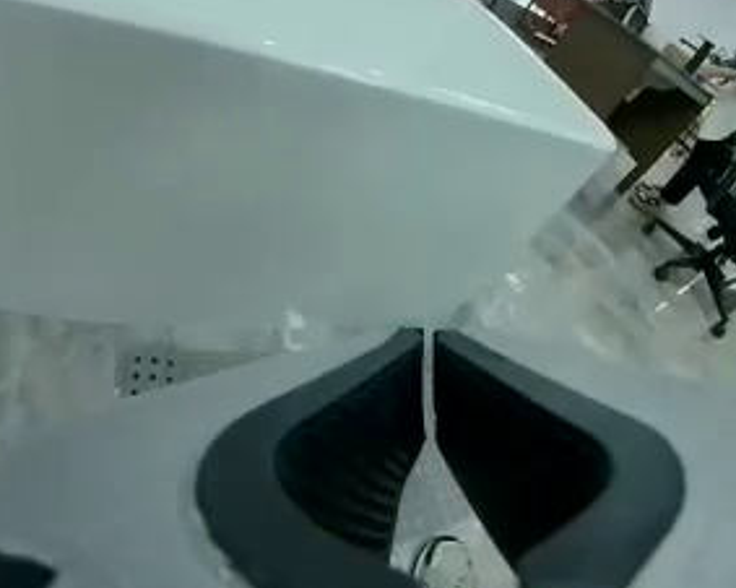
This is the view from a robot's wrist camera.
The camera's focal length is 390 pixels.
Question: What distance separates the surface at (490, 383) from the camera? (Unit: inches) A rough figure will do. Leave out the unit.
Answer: 4

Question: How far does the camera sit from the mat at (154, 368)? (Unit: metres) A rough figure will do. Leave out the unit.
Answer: 0.69

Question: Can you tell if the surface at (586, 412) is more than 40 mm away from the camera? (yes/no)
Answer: yes

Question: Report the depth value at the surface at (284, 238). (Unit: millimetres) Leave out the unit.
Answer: 548

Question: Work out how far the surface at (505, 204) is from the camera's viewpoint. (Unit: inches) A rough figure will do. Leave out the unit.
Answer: 24

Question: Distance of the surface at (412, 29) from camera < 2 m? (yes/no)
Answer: yes

